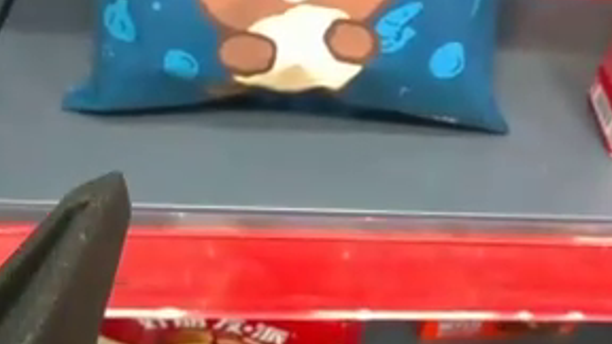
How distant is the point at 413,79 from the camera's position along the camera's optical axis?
0.301 metres

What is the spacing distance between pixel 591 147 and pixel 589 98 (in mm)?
40

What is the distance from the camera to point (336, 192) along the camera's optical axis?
0.304 metres

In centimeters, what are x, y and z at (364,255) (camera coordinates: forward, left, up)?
(29.6, -2.6, -3.7)

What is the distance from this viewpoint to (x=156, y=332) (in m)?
0.656

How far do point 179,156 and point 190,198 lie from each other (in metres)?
0.027

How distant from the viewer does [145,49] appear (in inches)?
11.75

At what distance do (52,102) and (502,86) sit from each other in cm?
22.8

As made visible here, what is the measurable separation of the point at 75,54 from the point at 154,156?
89 mm

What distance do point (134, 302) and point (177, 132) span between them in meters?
0.081

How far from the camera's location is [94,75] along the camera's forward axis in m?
0.319

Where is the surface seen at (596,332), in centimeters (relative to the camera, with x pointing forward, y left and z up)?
(71.1, -31.4, -17.4)

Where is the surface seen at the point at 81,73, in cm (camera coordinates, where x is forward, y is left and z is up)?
(35.4, 11.1, 4.8)

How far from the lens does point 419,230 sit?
0.973ft

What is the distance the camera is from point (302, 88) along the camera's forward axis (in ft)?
0.987

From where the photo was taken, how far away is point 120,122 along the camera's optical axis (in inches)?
12.96

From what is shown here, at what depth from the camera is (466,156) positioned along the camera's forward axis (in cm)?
32.5

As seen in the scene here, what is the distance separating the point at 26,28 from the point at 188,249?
0.551 feet
